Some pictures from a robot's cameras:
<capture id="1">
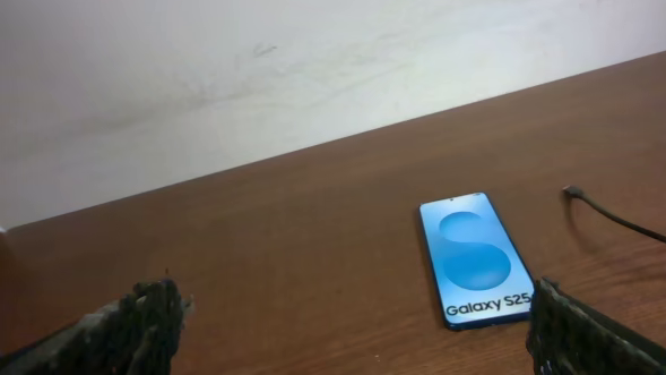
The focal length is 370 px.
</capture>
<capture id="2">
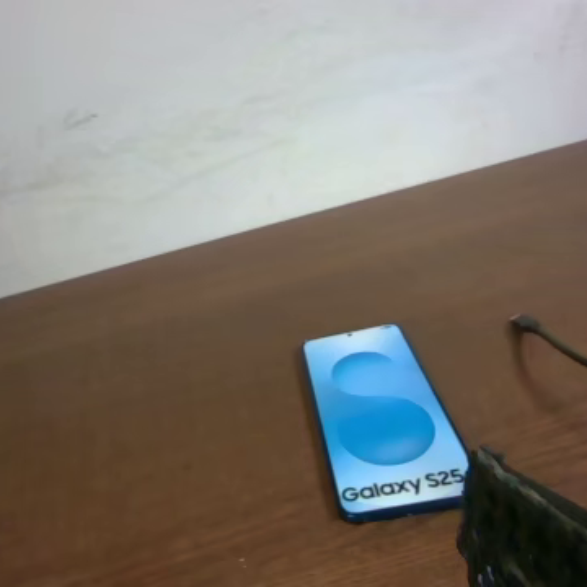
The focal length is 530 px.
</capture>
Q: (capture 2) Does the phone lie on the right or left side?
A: Right
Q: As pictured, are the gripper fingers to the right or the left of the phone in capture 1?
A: Left
